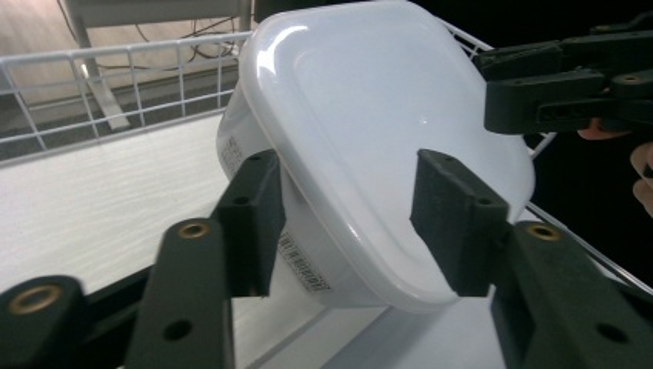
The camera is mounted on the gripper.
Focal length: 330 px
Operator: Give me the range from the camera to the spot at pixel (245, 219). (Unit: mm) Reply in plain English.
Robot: The camera's distance to the spot at pixel (245, 219) comes out to 80 mm.
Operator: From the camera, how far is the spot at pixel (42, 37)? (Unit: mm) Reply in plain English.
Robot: The distance from the camera to the spot at pixel (42, 37) is 1666 mm.
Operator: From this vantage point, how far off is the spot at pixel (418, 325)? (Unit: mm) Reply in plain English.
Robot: The z-distance from the camera to the spot at pixel (418, 325) is 367 mm.
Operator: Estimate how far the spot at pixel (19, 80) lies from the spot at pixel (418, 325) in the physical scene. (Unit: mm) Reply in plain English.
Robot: A straight line from the spot at pixel (418, 325) to the spot at pixel (19, 80) would be 1868 mm long.
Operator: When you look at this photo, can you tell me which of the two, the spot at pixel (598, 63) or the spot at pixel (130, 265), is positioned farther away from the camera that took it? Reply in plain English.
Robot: Of the spot at pixel (598, 63) and the spot at pixel (130, 265), the more distant from the viewpoint is the spot at pixel (130, 265).
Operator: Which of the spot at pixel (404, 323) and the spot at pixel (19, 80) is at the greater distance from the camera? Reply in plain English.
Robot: Of the spot at pixel (404, 323) and the spot at pixel (19, 80), the one farther from the camera is the spot at pixel (19, 80).
